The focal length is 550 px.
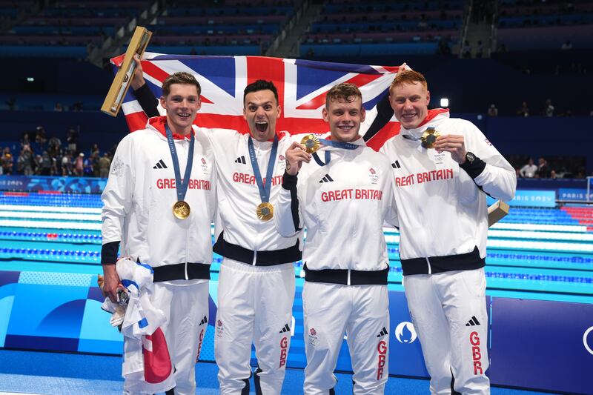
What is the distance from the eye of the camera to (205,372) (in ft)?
13.9

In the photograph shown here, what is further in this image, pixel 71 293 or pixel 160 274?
pixel 71 293

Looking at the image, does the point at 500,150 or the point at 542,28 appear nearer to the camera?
the point at 500,150

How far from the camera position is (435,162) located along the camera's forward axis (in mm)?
2982

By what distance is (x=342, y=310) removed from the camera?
2.86m

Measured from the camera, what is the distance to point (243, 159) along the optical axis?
3182 millimetres

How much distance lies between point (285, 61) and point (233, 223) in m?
1.57

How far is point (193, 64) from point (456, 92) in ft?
57.0

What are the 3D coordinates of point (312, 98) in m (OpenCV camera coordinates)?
(0.12, -0.73, 4.08)

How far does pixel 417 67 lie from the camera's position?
2111 cm

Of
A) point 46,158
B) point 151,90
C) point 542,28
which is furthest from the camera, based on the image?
point 542,28

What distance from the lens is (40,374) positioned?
4.08m

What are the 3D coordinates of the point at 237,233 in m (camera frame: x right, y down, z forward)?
(-0.33, 0.20, 3.10)

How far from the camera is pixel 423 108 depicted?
2.99 metres

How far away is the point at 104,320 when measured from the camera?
4.47 m

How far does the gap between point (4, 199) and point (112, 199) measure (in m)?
11.8

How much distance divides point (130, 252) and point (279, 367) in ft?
3.47

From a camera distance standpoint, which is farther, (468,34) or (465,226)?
(468,34)

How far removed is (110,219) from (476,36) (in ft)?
76.6

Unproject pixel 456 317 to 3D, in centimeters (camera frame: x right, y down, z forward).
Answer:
(82, 61, 282)

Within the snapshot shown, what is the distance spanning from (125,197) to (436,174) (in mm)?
1715

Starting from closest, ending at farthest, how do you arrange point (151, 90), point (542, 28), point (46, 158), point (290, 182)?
1. point (290, 182)
2. point (151, 90)
3. point (46, 158)
4. point (542, 28)

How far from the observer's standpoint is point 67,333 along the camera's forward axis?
451cm
